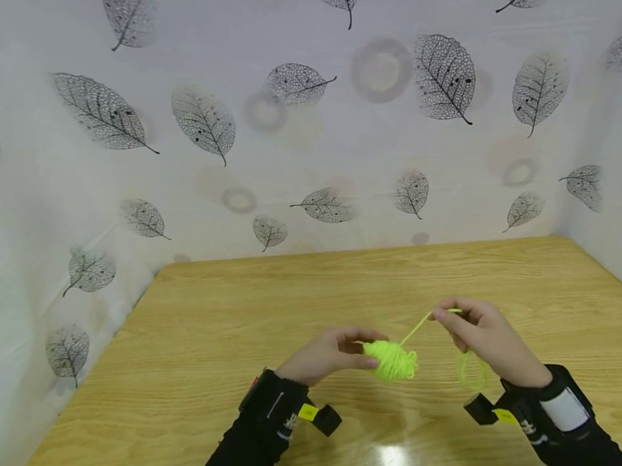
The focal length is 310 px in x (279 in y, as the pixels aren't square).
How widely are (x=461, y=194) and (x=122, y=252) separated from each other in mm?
734

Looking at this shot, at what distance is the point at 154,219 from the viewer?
2.309 feet

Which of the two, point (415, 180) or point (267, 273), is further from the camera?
point (267, 273)

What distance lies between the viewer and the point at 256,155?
0.596 meters

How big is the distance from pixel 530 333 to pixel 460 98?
1.520 feet

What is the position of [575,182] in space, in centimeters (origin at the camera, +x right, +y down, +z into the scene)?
(57.7, -12.1, 62.3)

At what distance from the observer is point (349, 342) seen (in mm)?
411

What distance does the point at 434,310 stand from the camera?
13.24 inches

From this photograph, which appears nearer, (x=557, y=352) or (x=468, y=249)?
(x=557, y=352)

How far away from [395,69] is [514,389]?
0.514 metres

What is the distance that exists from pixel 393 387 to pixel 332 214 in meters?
0.390

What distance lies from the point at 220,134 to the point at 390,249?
1.501 ft

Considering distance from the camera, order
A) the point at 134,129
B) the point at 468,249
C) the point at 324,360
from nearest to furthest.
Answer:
1. the point at 324,360
2. the point at 134,129
3. the point at 468,249

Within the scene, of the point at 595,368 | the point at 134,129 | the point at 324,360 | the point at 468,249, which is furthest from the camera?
the point at 468,249

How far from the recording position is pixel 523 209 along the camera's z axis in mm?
658

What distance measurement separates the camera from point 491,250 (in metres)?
0.688

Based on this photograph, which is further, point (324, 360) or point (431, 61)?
point (431, 61)

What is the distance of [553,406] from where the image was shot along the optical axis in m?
0.266

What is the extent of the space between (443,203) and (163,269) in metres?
0.683

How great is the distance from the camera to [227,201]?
672 millimetres

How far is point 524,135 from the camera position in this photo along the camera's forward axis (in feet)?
1.802

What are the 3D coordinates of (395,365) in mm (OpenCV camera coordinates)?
(99, 171, 350)

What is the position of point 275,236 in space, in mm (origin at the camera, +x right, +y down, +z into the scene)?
(-82, 10, 728)
